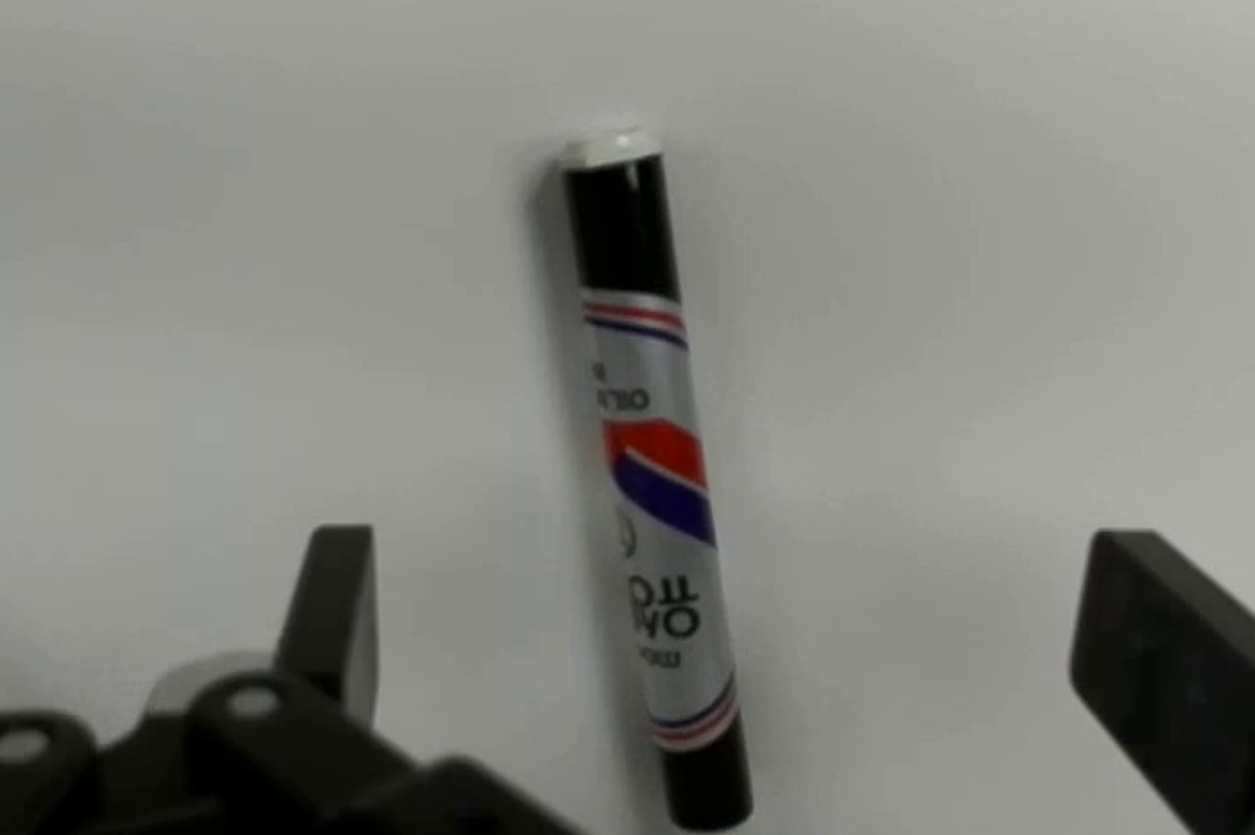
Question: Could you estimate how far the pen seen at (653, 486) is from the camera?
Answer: About 21 cm.

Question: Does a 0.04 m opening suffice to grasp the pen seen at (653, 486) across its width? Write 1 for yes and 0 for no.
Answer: 1

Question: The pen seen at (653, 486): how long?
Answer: About 12 cm.

